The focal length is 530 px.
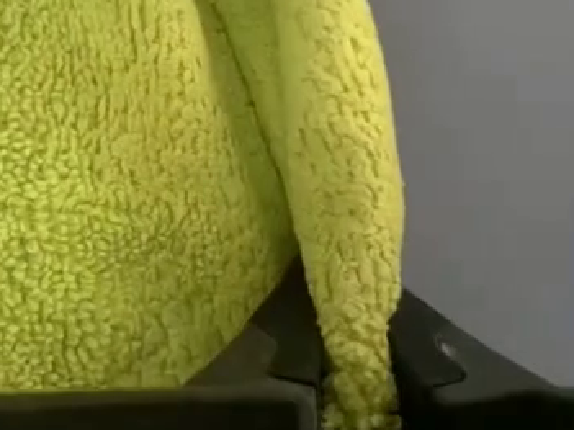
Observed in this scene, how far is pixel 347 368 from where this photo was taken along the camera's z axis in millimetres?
74

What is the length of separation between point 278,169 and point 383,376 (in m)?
0.052

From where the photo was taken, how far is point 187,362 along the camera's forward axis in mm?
104

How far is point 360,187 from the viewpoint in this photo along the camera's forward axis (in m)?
0.085

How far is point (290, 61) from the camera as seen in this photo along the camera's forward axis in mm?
93

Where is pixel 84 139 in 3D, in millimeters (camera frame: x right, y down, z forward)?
(-40, -15, 102)

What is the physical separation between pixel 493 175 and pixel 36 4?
0.113 meters

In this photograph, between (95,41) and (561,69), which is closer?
(95,41)

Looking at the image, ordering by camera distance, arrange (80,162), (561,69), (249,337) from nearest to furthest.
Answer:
1. (249,337)
2. (80,162)
3. (561,69)

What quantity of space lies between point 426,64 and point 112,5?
78 millimetres

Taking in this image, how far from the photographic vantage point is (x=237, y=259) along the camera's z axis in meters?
0.108

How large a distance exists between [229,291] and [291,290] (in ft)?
0.075

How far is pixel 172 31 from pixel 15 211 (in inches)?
1.84

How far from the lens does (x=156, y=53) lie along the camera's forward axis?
0.106m

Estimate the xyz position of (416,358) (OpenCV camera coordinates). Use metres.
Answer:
(0.016, 0.017, 0.065)

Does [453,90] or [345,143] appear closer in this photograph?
[345,143]

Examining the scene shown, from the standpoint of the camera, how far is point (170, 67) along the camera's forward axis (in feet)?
0.351

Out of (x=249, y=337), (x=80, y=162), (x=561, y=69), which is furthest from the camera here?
(x=561, y=69)

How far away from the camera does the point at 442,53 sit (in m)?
0.140

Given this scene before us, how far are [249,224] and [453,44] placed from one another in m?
0.079

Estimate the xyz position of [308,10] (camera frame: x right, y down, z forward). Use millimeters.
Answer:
(4, -36, 92)

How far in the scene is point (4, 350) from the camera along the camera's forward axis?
0.303ft

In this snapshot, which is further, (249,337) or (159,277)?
(159,277)
